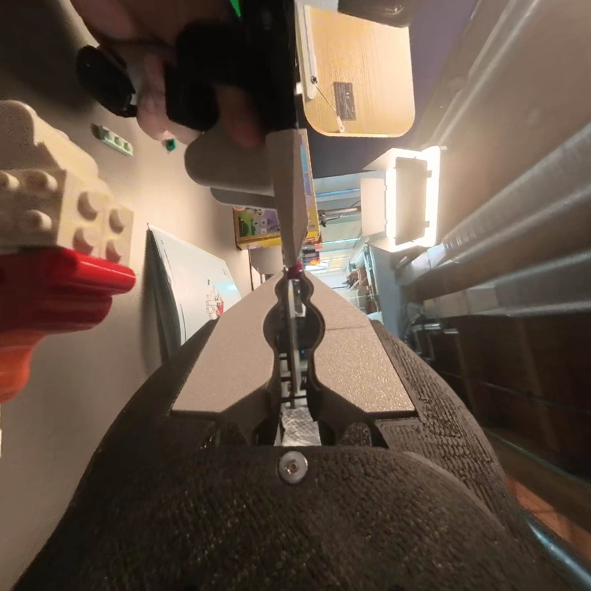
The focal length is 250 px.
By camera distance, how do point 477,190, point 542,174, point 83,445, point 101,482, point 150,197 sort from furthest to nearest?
1. point 477,190
2. point 542,174
3. point 150,197
4. point 83,445
5. point 101,482

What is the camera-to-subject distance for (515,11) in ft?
6.18

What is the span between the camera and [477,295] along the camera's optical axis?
2880 mm

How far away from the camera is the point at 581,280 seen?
1.78 m

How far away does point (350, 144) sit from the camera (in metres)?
1.92

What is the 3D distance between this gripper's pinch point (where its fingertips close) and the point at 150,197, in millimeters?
130

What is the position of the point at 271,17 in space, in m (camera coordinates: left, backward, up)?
(0.009, -0.095, 0.106)

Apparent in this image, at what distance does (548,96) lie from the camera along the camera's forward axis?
2128mm

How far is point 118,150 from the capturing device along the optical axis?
15.8cm

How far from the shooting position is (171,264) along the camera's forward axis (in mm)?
192

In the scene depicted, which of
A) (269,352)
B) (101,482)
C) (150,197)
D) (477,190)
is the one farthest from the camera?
(477,190)

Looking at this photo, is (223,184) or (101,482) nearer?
(101,482)

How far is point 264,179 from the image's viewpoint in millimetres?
123

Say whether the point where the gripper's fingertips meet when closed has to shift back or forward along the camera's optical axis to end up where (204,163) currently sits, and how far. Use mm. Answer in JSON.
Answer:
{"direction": "back", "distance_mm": 29}

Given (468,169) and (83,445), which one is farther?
(468,169)

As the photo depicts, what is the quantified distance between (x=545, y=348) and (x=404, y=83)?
3.38m

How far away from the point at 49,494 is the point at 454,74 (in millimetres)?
2128

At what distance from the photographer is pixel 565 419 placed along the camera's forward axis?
248.9 centimetres

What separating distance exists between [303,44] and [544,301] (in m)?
2.71

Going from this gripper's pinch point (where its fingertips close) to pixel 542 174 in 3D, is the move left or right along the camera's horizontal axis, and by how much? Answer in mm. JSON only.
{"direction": "right", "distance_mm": 1836}

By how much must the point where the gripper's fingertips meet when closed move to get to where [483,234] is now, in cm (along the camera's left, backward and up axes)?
(-192.8, -238.6, 61.5)

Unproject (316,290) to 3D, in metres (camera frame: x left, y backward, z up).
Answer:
(-0.010, -0.114, 0.002)

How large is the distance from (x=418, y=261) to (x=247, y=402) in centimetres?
452.7

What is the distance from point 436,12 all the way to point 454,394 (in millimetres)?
1887

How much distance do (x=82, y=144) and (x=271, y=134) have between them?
0.346 ft

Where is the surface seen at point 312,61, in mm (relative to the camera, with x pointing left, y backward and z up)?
(-30, -428, 405)

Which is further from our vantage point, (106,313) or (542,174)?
(542,174)
